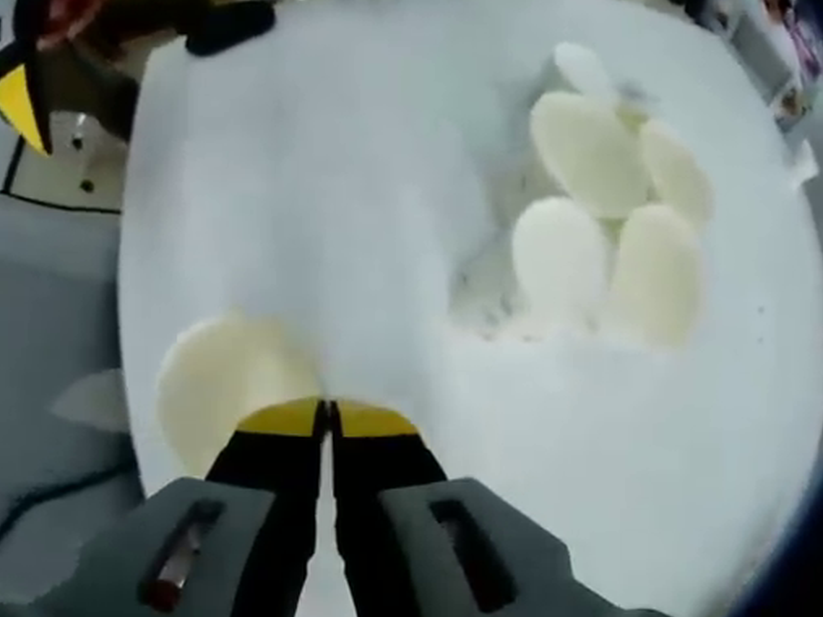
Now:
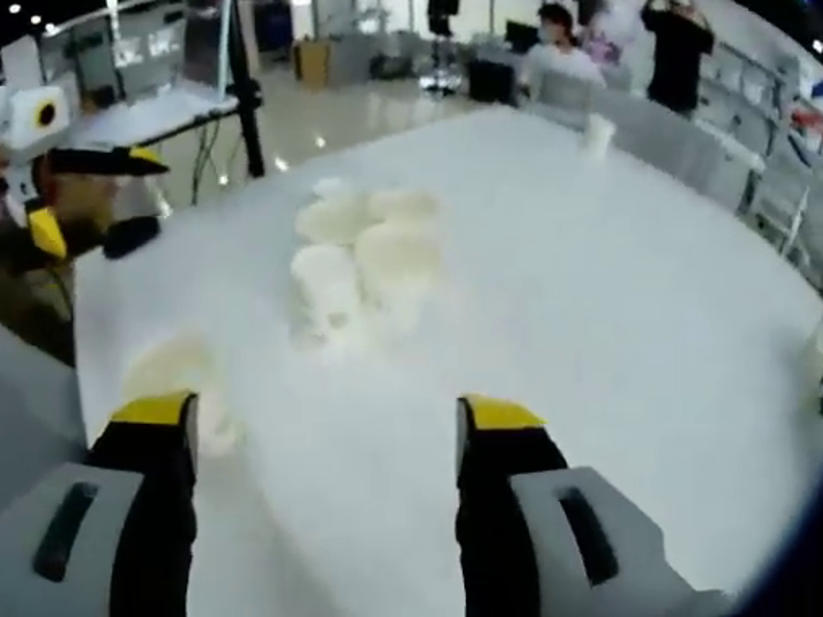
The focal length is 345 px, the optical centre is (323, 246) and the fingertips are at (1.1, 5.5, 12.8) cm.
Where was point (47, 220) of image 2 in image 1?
[18, 86]
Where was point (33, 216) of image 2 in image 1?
out of view
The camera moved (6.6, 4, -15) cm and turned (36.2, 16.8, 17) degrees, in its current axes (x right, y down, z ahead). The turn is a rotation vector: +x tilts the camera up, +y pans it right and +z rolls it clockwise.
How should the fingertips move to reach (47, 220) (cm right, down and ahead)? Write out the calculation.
Same point in image 1: (18, 86)
Lens distortion: large, but it mostly cancels out here
With the camera's turn undone = (18, 86) rotated by (-36.2, -16.8, -17) degrees = (-244, 452)
Parallax in x = -244 − 47 = -291 px
Pixels from centre = -244 − 323 = -567 px
Depth = (focal length × move right − pixels from centre × move ahead) / parallax = (345 × 6.6 − (-567) × (-15)) / (-291) = (2277 − 8505) / (-291) = -6228 / (-291) = 21.4 cm
Right of the camera ≈ -22.5 cm
Down from the camera ≈ -2.2 cm
Offset = (right, down, depth) − fingertips = (-22.5, -2.2, 21.4) − (1.1, 5.5, 12.8) = (-23.6, -7.7, 8.6) cm
Would the fingertips close on that exact spot? no
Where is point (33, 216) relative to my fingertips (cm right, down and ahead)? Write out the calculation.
Same point in image 1: out of view, so can't triangulate
Depth ≈ 20.3 cm
Right of the camera ≈ -23.4 cm
Down from the camera ≈ -2.4 cm
Offset = (right, down, depth) − fingertips = (-23.4, -2.4, 20.3) − (1.1, 5.5, 12.8) = (-24.5, -7.9, 7.5) cm
Would the fingertips close on that exact spot? no
